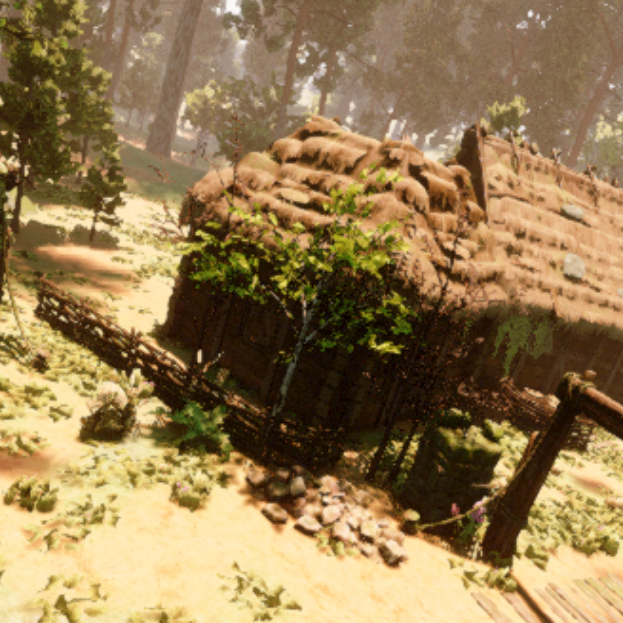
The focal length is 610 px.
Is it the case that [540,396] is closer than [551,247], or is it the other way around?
[540,396]

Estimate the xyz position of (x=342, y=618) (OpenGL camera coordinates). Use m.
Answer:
(0.44, -4.17, -7.88)

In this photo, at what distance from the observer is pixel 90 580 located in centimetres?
723

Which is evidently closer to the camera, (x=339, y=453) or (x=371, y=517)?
(x=371, y=517)

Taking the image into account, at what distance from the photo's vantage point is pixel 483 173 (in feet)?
64.9

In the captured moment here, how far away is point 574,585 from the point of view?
10.4 meters

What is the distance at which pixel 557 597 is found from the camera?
981 cm

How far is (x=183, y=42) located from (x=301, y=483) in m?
43.3

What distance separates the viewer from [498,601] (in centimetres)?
929

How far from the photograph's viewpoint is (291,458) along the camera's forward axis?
1176 cm

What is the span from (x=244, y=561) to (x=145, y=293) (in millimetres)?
13606

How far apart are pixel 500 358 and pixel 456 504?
9.16 meters

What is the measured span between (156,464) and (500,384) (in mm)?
12096

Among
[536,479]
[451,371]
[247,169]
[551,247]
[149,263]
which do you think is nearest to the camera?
[536,479]

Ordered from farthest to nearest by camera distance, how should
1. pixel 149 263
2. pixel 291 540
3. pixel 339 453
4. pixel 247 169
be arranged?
pixel 149 263 → pixel 247 169 → pixel 339 453 → pixel 291 540

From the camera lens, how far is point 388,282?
11908 mm

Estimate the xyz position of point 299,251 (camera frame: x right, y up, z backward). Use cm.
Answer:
(-22, 119, -1283)

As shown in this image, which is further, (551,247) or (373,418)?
(551,247)

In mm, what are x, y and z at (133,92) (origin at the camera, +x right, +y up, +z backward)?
(-16861, 20730, -61212)

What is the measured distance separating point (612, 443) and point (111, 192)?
19.8m

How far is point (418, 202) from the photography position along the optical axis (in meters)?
13.6

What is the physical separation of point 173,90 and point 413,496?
42.4 meters

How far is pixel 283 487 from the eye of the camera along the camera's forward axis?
10.2m
